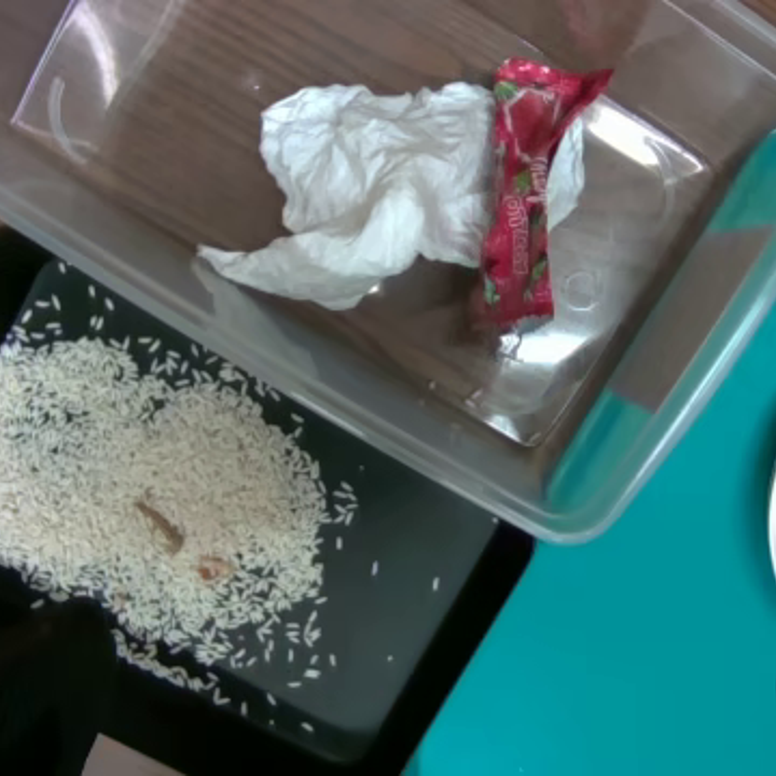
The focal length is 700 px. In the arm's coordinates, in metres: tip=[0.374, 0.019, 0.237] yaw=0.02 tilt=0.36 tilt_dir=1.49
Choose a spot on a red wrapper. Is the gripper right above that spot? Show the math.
Red wrapper: at (546, 95)
Where the gripper would land: (431, 440)
Offset right in the picture ≈ 0.049 m
Offset up in the picture ≈ 0.139 m
Picture right, in the arm's axes = (cos(yaw), sin(yaw)) = (cos(0.02), sin(0.02)) = (1.000, 0.020)
Picture up, in the arm's axes = (-sin(yaw), cos(yaw)) = (-0.020, 1.000)
Move = offset right * picture right + offset up * picture up = 0.049 * (1.000, 0.020) + 0.139 * (-0.020, 1.000) = (0.046, 0.140) m
New position = tip + move = (0.374, 0.019) + (0.046, 0.140) = (0.420, 0.159) m
Length of the move = sqrt(0.046^2 + 0.140^2) = 0.147 m
Lined up (within 0.02 m)? 0.147 >= 0.02, so no
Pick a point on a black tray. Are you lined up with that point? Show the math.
Black tray: at (421, 531)
Where the gripper would land: (431, 440)
Offset right in the picture ≈ -0.003 m
Offset up in the picture ≈ -0.060 m
Picture right, in the arm's axes = (cos(yaw), sin(yaw)) = (cos(0.02), sin(0.02)) = (1.000, 0.020)
Picture up, in the arm's axes = (-sin(yaw), cos(yaw)) = (-0.020, 1.000)
Move = offset right * picture right + offset up * picture up = -0.003 * (1.000, 0.020) + (-0.060) * (-0.020, 1.000) = (-0.002, -0.060) m
New position = tip + move = (0.374, 0.019) + (-0.002, -0.060) = (0.372, -0.041) m
Length of the move = sqrt((-0.002)^2 + (-0.060)^2) = 0.060 m
Lined up (within 0.02 m)? 0.060 >= 0.02, so no
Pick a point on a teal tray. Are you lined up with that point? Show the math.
Teal tray: at (617, 680)
Where the gripper would land: (431, 440)
Offset right in the picture ≈ 0.096 m
Offset up in the picture ≈ -0.137 m
Picture right, in the arm's axes = (cos(yaw), sin(yaw)) = (cos(0.02), sin(0.02)) = (1.000, 0.020)
Picture up, in the arm's axes = (-sin(yaw), cos(yaw)) = (-0.020, 1.000)
Move = offset right * picture right + offset up * picture up = 0.096 * (1.000, 0.020) + (-0.137) * (-0.020, 1.000) = (0.099, -0.135) m
New position = tip + move = (0.374, 0.019) + (0.099, -0.135) = (0.473, -0.116) m
Length of the move = sqrt(0.099^2 + (-0.135)^2) = 0.167 m
Lined up (within 0.02 m)? 0.167 >= 0.02, so no
